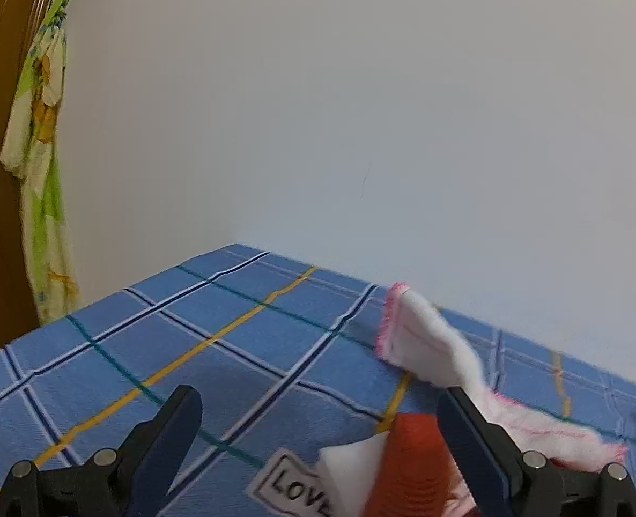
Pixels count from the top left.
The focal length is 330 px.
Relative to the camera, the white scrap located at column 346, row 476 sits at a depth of 0.14 m.
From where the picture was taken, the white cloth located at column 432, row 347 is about 0.20 m away.
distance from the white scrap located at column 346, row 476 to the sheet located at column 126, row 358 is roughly 0.19 m
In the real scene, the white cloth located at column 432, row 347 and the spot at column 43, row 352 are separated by 0.31 m, point to point.
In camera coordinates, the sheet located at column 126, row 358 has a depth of 0.22 m.
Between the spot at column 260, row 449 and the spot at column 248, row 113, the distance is 0.41 m.
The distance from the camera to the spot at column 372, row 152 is 0.36 m.
